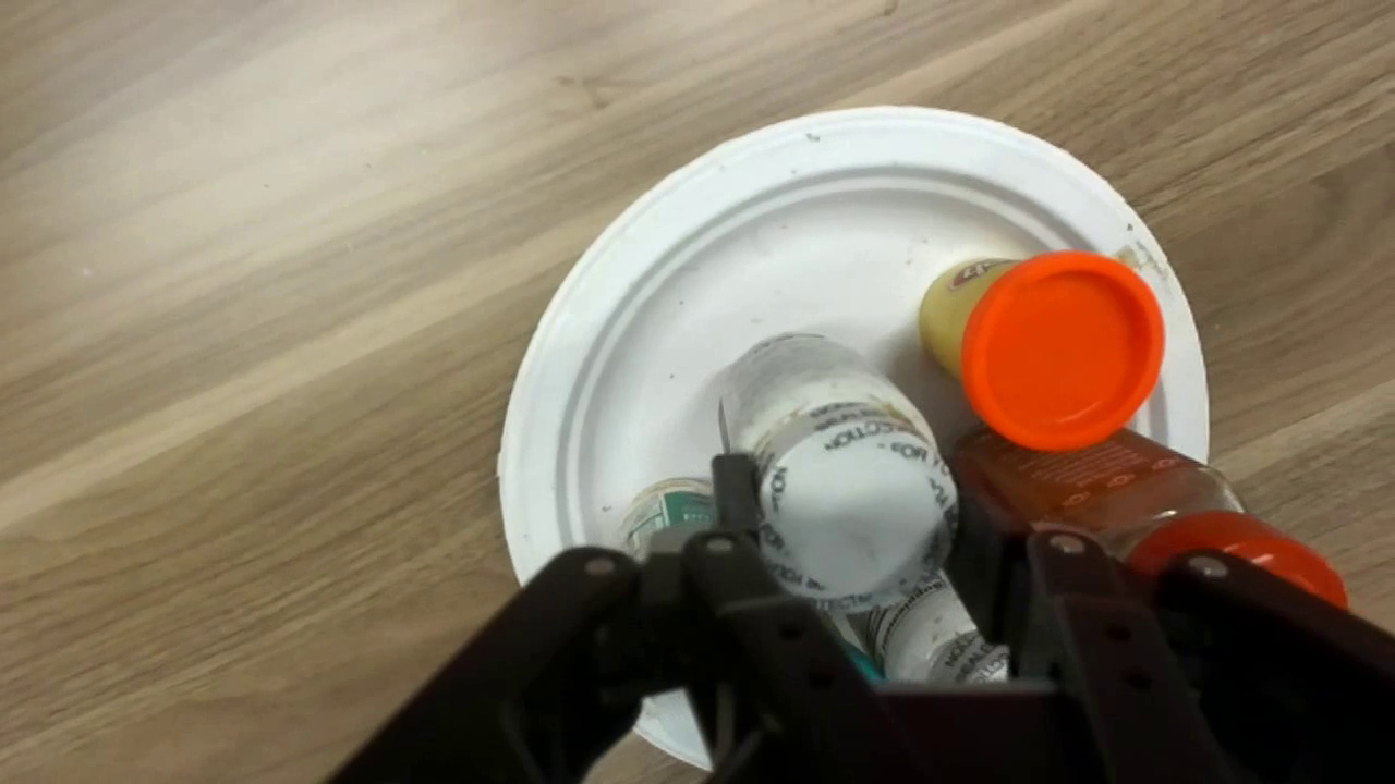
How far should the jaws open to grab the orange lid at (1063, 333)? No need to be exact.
50 mm

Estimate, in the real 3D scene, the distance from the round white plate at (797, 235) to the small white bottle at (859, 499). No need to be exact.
110 mm

